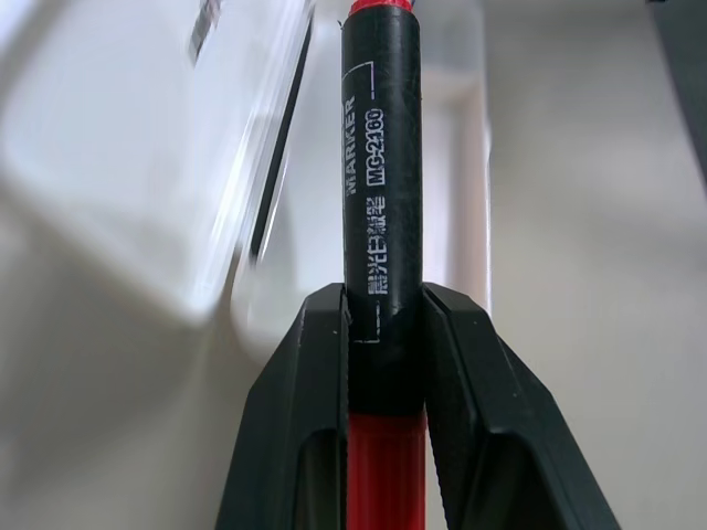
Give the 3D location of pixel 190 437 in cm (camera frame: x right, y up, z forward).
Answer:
(-4.9, -5.1, 13.0)

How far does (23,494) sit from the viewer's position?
12.2 cm

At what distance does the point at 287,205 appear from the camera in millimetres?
164

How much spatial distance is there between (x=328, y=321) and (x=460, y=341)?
0.02 metres

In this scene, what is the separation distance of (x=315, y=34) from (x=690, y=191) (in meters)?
0.18

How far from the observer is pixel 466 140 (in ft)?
0.59

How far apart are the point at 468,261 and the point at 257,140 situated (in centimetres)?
9.4

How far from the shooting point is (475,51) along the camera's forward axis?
0.666ft

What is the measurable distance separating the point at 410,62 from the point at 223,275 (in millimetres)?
95

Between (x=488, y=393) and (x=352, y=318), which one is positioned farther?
(x=352, y=318)

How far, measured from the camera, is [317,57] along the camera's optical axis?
0.19m

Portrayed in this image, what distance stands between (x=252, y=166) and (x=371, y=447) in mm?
119

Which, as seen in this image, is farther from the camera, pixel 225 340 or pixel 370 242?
pixel 225 340

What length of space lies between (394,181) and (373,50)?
28 millimetres

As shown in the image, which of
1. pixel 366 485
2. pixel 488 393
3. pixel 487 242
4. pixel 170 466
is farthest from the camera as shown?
pixel 487 242

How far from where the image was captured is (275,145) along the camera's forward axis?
0.17 metres

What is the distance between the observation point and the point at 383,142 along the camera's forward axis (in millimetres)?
89

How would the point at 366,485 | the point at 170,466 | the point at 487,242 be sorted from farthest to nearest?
the point at 487,242 → the point at 170,466 → the point at 366,485

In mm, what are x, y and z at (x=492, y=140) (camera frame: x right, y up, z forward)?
(59, 54, 183)

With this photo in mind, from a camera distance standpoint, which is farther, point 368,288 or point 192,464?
point 192,464

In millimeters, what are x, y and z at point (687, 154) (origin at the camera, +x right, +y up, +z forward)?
(149, 51, 191)

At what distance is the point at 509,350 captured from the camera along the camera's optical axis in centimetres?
6.8

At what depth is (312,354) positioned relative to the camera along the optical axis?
0.07 meters
